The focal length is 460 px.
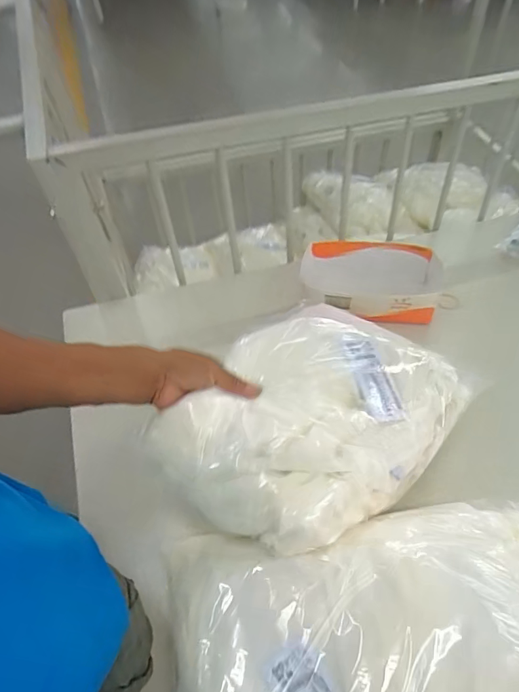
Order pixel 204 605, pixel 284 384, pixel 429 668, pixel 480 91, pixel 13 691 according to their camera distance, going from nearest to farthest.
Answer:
1. pixel 13 691
2. pixel 429 668
3. pixel 204 605
4. pixel 284 384
5. pixel 480 91

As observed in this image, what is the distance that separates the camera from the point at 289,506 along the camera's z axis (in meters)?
0.43

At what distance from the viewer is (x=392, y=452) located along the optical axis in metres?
0.50

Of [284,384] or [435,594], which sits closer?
[435,594]

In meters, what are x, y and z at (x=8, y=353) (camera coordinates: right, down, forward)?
(-0.219, 0.014, 0.438)

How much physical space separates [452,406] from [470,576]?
0.25 meters

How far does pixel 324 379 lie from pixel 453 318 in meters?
0.34

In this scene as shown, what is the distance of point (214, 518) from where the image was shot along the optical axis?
0.47 meters

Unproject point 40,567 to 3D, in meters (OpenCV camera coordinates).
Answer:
(-0.151, 0.156, 0.309)

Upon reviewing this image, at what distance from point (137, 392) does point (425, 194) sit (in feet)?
4.13

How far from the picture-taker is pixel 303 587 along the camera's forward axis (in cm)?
39.4

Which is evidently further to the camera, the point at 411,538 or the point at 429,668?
the point at 411,538

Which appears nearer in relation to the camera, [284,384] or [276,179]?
[284,384]

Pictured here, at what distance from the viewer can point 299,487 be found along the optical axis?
434mm

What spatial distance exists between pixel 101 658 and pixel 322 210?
138.3cm

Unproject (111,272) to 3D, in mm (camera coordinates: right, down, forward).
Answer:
(-227, -101, 791)

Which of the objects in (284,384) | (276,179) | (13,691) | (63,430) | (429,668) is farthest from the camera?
(276,179)

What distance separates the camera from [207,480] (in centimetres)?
45.7

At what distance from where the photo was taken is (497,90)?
740 millimetres

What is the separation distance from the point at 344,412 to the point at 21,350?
12.54 inches

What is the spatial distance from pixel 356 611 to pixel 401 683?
69mm

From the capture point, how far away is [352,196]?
143.3 cm

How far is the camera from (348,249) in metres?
0.78
